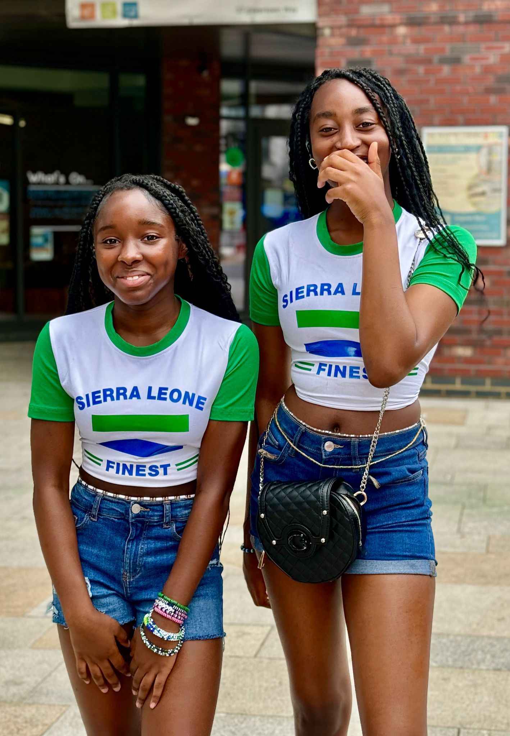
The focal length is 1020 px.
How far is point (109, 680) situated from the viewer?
242 cm

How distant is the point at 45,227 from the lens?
1362 centimetres

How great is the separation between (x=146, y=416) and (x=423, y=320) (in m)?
0.69

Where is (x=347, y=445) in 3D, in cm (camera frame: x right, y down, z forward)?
(22, 19, 243)

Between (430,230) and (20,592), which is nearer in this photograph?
(430,230)

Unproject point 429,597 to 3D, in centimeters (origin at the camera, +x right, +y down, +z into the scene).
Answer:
(41, 54, 240)

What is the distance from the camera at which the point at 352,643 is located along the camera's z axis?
241cm

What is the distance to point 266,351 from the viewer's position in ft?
8.94

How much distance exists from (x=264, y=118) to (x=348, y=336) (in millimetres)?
11922

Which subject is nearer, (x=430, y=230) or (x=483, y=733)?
(x=430, y=230)

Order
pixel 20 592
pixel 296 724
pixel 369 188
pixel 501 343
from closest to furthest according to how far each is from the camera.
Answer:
pixel 369 188 → pixel 296 724 → pixel 20 592 → pixel 501 343

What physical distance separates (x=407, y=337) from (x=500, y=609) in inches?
101

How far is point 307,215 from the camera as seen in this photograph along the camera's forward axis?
277 centimetres

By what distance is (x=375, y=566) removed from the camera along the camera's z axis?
7.84 ft

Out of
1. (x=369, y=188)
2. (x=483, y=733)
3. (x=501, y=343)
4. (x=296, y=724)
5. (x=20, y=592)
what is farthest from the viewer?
(x=501, y=343)

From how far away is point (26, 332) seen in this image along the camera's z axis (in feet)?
44.9

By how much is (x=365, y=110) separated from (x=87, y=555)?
1254 millimetres

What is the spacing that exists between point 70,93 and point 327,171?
1191 centimetres

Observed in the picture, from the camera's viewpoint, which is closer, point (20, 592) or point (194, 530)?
point (194, 530)

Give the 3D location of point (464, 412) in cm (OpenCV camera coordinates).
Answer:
(182, 39, 883)

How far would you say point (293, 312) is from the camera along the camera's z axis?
8.20ft

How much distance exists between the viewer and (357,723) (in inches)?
139

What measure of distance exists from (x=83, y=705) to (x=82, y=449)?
63 centimetres
